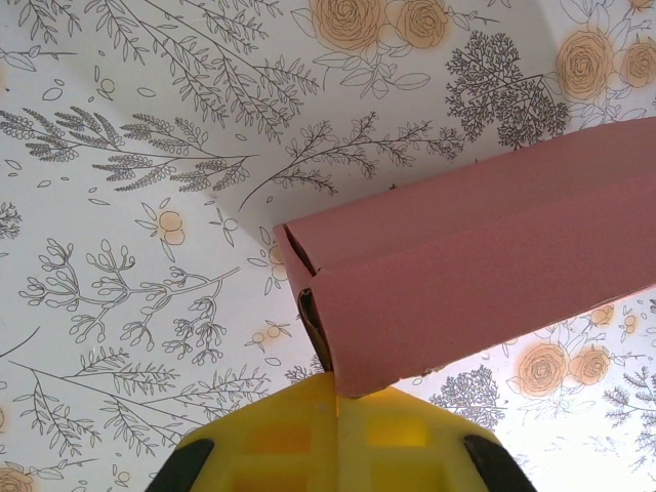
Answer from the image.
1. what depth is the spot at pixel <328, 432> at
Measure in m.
0.067 metres.
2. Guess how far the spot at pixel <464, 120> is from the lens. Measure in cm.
22.5 centimetres.
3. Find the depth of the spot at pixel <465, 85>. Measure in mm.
222 millimetres.
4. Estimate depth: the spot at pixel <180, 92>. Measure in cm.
19.0 centimetres.
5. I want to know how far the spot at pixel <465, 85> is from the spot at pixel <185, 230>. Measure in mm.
171 millimetres.
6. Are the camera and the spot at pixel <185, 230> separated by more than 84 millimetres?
Yes.
